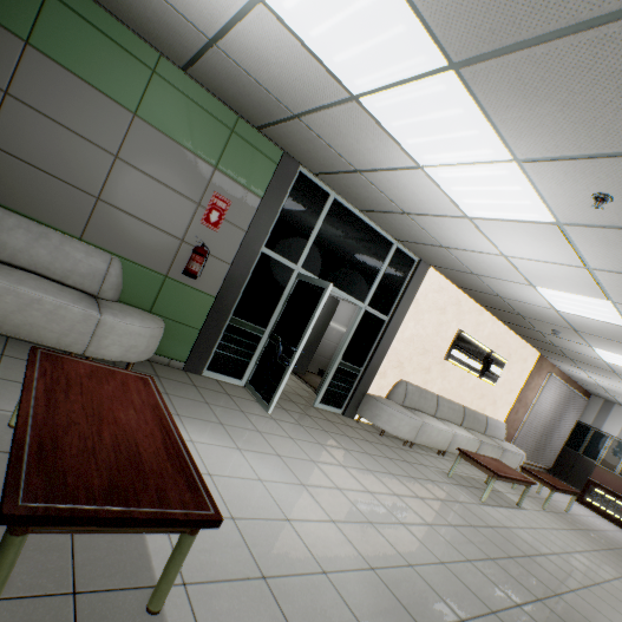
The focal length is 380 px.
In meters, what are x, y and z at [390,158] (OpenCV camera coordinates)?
(0.82, -1.56, 4.04)

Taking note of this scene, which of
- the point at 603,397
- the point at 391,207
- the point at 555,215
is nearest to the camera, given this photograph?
the point at 555,215

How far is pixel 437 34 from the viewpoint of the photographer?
2.35m

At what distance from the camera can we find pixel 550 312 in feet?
21.3

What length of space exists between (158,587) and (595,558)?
706 cm

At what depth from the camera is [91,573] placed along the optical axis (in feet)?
5.35

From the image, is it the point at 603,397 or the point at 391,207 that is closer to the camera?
the point at 391,207

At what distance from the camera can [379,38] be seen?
2.58 m

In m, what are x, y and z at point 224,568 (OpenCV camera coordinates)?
(-0.49, 1.45, 2.02)

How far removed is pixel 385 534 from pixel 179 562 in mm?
2315

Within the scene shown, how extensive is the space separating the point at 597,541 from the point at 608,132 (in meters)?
7.90

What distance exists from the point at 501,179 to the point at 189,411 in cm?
374

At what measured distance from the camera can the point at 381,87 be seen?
10.0ft

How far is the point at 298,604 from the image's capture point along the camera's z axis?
6.59ft

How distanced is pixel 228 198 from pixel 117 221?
4.51 ft

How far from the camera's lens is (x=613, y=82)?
2.10m

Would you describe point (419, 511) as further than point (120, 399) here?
Yes

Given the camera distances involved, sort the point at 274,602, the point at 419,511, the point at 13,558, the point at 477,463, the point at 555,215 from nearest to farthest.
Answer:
the point at 13,558 → the point at 274,602 → the point at 555,215 → the point at 419,511 → the point at 477,463

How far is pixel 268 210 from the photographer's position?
5323 mm

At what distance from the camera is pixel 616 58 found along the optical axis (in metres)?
1.98

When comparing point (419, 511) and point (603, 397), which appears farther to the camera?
point (603, 397)

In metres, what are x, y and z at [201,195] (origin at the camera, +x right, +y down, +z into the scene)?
(-1.38, -1.43, 4.82)

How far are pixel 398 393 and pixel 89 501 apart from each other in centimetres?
676
